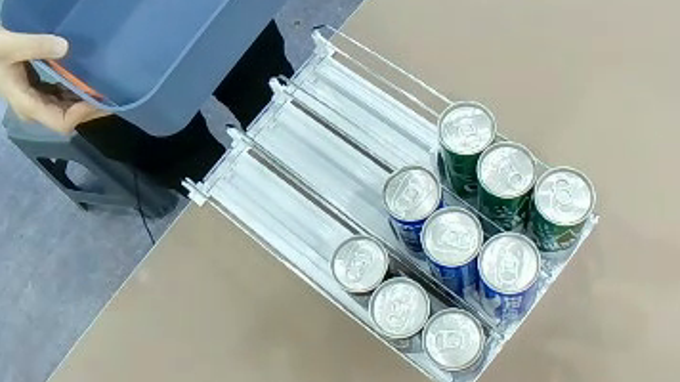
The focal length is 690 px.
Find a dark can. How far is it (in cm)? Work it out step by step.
Location: (413, 188)
Edge pixels: (397, 231), (422, 169)
Span in the image = √((422 − 397)² + (231 − 169)²) = 67 px
Real span ≈ 5.8 cm
Depth = focal length × real span / span in the image = 690 × 5.8 / 67 = 59.7 cm
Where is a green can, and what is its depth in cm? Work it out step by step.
Location: (467, 125)
Edge pixels: (449, 183), (474, 104)
Span in the image = √((474 − 449)² + (183 − 104)²) = 83 px
Real span ≈ 7.6 cm
Depth = focal length × real span / span in the image = 690 × 7.6 / 83 = 63.2 cm
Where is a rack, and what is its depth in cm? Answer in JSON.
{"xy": [298, 182], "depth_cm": 76.0}
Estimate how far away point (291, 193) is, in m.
0.755
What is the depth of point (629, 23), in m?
0.721
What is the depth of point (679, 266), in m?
0.644
